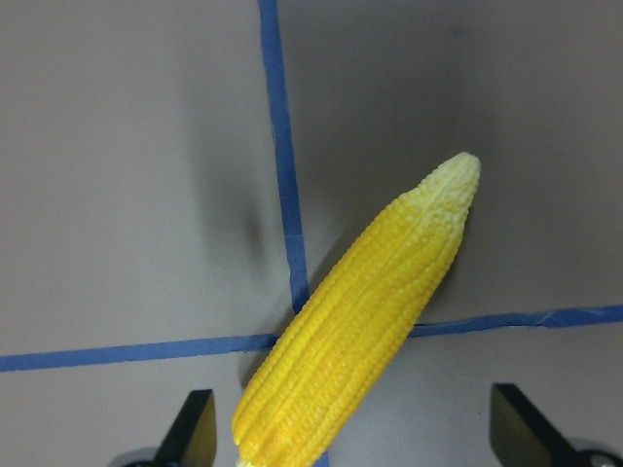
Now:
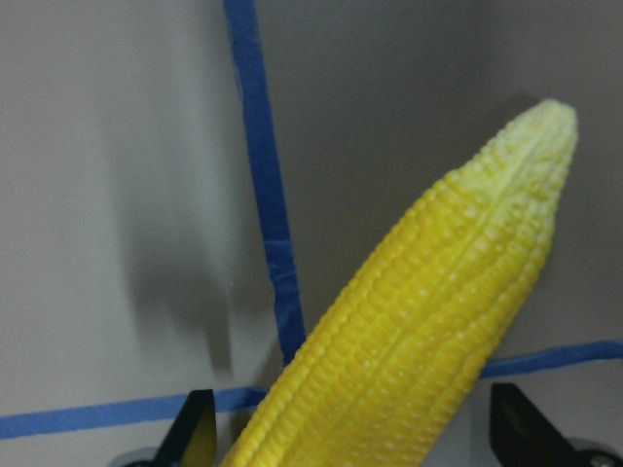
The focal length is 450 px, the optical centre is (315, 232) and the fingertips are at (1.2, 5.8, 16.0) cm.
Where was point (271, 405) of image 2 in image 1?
[286, 337]
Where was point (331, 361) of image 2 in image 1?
[324, 307]
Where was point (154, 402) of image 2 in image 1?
[205, 342]
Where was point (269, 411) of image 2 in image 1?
[284, 340]
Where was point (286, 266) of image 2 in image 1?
[299, 252]
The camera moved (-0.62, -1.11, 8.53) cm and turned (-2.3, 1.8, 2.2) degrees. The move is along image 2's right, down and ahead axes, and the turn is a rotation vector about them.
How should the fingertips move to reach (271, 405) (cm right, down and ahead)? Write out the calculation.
Match in image 1: (286, 337)
Lens distortion: small
With the camera's turn undone = (286, 337) rotated by (2.3, -1.8, -2.2) degrees = (276, 320)
Shift in y = 320 - 405 = -85 px
Pixels from centre = 320 - 232 = 88 px
Depth = (focal length * move down - pixels from centre * move ahead) / shift = (450 * (-1.11) - 88 * 8.53) / (-85) = (-499.5 - 750.64) / (-85) = -1250.14 / (-85) = 14.7 cm
Right of the camera = (x - centre x) * depth / focal length = (271 - 315) * 14.7 / 450 = -1.4 cm
Down from the camera = (y - centre y) * depth / focal length = (405 - 232) * 14.7 / 450 = 5.7 cm
Offset = (right, down, depth) - fingertips = (-1.4, 5.7, 14.7) - (1.2, 5.8, 16.0) = (-2.6, -0.1, -1.3) cm
Would closing now pinch that exact spot? maybe
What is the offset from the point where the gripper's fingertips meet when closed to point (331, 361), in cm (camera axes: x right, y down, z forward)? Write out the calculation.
Match in image 1: (324, 307)
Lens distortion: small
With the camera's turn undone = (324, 307) rotated by (2.3, -1.8, -2.2) degrees = (312, 288)
Shift in y = 288 - 361 = -73 px
Pixels from centre = 288 - 232 = 56 px
Depth = (focal length * move down - pixels from centre * move ahead) / shift = (450 * (-1.11) - 56 * 8.53) / (-73) = (-499.5 - 477.68) / (-73) = -977.18 / (-73) = 13.4 cm
Right of the camera = (x - centre x) * depth / focal length = (331 - 315) * 13.4 / 450 = 0.5 cm
Down from the camera = (y - centre y) * depth / focal length = (361 - 232) * 13.4 / 450 = 3.8 cm
Offset = (right, down, depth) - fingertips = (0.5, 3.8, 13.4) - (1.2, 5.8, 16.0) = (-0.7, -2.0, -2.6) cm
Would closing now pinch that exact spot? no
